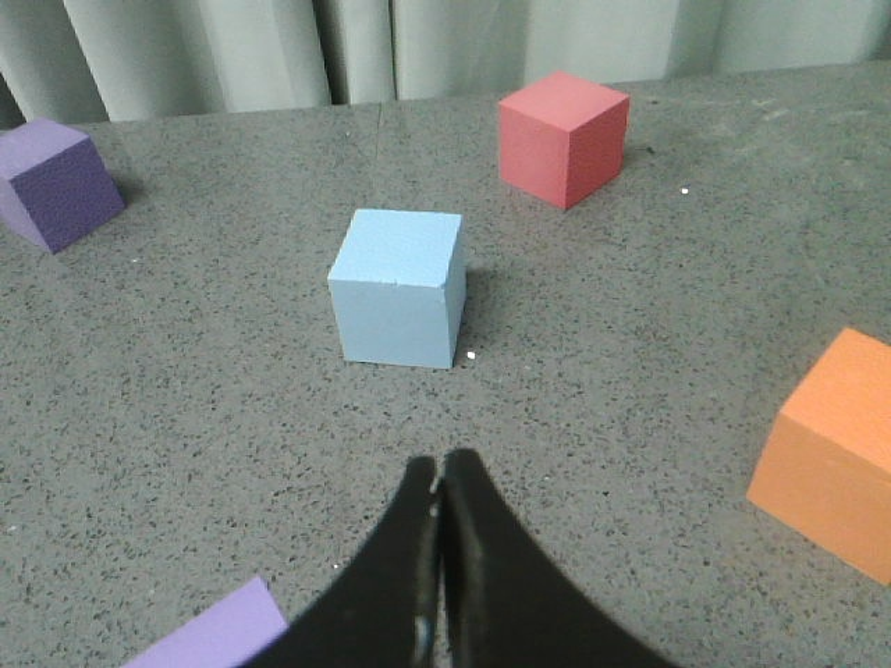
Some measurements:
<question>If a sheet slid horizontally across the camera's lens and covered the block seen at (561, 125) before the gripped cube seen at (397, 285), which side did it come in from, right or left?</question>
<answer>Right</answer>
<question>If a text caption were centered exactly between the gripped cube seen at (397, 285) and the block seen at (561, 125), on which side of the caption would the gripped cube seen at (397, 285) be: left or right?</question>
<answer>Left</answer>
